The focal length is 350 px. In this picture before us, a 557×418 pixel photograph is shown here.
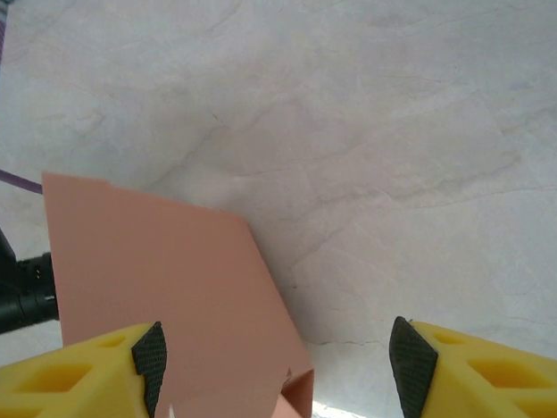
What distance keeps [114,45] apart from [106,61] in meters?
0.024

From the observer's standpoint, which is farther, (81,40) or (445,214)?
(81,40)

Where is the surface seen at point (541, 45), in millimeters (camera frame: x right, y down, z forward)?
(187, -116, 251)

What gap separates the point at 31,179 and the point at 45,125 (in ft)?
0.287

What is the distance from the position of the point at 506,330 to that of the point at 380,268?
9.4 centimetres

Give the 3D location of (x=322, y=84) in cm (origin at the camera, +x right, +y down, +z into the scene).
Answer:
(4.1, -11.6, 32.7)

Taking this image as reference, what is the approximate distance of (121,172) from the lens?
446mm

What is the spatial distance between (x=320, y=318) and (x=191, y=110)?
0.873 ft

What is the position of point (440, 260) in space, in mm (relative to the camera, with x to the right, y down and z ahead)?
(123, 39, 268)

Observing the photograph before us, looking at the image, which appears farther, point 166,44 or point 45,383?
point 166,44

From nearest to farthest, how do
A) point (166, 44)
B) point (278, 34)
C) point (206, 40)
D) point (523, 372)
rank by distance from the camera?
point (523, 372)
point (278, 34)
point (206, 40)
point (166, 44)

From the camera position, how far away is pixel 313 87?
331 millimetres

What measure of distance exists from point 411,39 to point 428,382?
294 mm

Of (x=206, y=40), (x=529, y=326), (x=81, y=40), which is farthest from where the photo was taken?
(x=81, y=40)

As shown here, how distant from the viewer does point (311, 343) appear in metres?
0.309

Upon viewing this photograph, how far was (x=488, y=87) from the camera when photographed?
263mm

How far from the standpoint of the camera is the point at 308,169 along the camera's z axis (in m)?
0.325

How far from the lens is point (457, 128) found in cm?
27.1

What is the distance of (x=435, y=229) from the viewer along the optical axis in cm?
27.1

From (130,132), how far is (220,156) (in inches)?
5.97

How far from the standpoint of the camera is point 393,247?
11.20 inches

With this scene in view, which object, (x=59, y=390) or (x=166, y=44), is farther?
(x=166, y=44)

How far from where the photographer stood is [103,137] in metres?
0.471
